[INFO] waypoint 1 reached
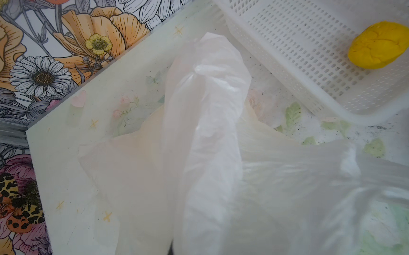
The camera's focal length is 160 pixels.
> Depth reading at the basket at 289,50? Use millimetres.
365 millimeters.
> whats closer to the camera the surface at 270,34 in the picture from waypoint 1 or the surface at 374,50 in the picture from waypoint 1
The surface at 374,50 in the picture from waypoint 1.
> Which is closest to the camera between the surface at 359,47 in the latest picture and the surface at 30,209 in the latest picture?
The surface at 359,47 in the latest picture.
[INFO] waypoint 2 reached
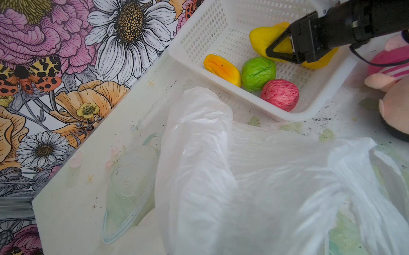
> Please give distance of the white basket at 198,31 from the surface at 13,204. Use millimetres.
750 millimeters.
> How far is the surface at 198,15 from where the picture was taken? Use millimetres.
414 millimeters.
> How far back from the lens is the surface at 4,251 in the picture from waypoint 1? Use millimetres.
303 millimeters.
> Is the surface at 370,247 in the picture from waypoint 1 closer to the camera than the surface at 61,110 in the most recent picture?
Yes.
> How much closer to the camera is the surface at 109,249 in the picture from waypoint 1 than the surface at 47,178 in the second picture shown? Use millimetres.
184 millimeters.
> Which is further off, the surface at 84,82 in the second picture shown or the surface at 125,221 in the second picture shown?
The surface at 84,82 in the second picture shown.
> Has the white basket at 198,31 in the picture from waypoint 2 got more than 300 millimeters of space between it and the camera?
Yes.
